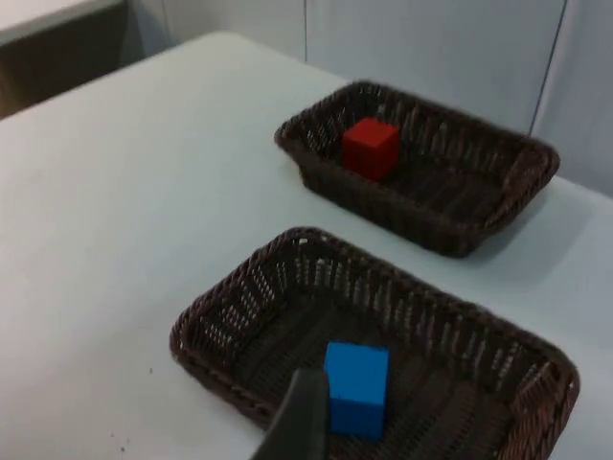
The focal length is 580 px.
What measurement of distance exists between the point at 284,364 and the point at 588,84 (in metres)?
0.483

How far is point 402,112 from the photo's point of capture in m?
0.754

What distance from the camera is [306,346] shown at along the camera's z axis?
0.531m

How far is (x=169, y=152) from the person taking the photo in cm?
79.6

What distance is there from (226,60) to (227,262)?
1.635 feet

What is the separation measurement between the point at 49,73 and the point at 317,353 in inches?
46.34

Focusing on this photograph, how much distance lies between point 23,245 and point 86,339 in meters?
0.172

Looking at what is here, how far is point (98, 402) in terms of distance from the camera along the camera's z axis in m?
0.508

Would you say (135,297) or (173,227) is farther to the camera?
(173,227)

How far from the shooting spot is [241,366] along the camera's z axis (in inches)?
20.31

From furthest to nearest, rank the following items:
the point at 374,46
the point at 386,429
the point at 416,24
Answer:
the point at 374,46
the point at 416,24
the point at 386,429

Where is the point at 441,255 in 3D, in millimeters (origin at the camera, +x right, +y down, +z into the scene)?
(148, 10, 635)

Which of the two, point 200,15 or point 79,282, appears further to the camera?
point 200,15

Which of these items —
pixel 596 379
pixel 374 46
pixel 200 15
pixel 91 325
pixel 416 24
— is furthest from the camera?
pixel 200 15

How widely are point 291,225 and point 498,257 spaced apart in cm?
23.2

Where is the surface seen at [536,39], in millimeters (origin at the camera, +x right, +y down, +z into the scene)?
(274, -245, 698)

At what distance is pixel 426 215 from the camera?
1.909ft

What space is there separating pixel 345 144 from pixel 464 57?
0.221 metres

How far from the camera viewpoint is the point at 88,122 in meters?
0.857

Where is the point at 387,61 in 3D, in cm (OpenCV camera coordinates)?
(12.2, -27.3, 86.7)

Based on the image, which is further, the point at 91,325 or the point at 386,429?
the point at 91,325

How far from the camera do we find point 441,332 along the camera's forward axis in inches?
20.01

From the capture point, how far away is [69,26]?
1343 millimetres
